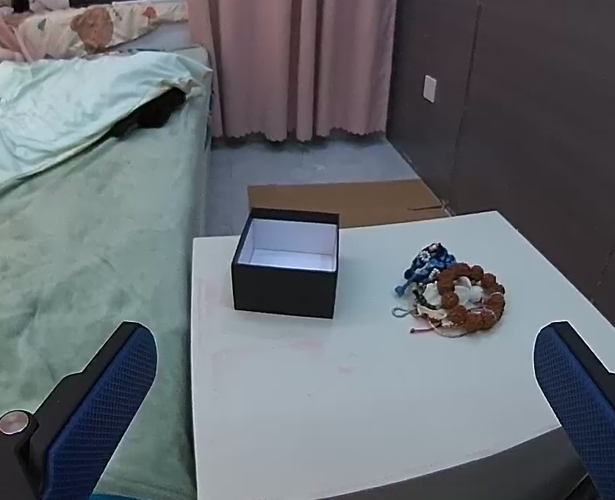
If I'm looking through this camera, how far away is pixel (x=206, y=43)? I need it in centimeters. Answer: 167.4 centimeters.
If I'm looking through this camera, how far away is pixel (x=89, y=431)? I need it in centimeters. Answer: 8.0 centimeters.
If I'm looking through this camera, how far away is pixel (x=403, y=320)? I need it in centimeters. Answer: 45.7 centimeters.
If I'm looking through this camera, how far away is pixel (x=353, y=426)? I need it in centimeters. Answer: 34.8 centimeters.
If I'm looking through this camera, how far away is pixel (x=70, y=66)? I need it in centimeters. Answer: 115.9 centimeters.
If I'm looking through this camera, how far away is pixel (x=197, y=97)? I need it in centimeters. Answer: 114.7 centimeters.
